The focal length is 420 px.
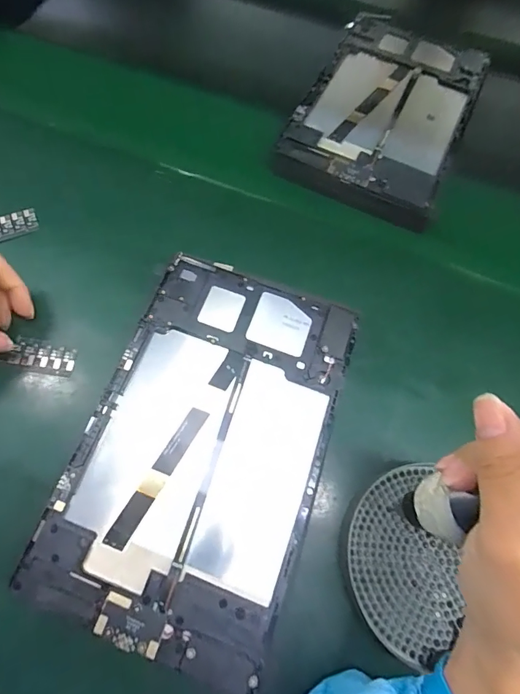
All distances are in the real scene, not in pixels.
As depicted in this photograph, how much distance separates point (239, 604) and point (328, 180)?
0.33 metres

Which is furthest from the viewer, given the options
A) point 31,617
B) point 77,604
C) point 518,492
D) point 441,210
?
point 441,210

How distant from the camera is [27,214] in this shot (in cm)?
34.4

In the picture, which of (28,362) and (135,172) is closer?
(28,362)

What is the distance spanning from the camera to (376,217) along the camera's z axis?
0.38 meters

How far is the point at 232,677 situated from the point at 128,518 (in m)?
0.10

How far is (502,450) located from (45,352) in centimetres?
29.2

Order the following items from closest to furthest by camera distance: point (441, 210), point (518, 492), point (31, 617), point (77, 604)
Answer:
point (518, 492), point (77, 604), point (31, 617), point (441, 210)

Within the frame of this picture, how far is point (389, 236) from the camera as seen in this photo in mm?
376

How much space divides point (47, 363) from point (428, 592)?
29.7 cm

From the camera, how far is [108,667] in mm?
272

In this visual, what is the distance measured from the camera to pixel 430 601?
0.908 feet

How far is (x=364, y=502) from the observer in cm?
29.1

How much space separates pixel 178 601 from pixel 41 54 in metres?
0.53

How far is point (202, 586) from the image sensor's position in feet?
0.82

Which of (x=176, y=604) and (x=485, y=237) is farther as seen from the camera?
(x=485, y=237)

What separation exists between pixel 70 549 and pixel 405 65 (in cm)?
52.6

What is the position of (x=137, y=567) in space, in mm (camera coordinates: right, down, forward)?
(-73, 128, 254)

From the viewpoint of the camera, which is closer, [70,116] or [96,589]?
[96,589]

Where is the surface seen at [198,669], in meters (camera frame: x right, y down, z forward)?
(-0.034, 0.172, 0.239)

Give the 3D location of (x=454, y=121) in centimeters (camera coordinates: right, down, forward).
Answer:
(18.9, -22.1, 41.1)

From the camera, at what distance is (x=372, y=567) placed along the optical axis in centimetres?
28.0

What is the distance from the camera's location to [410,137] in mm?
392
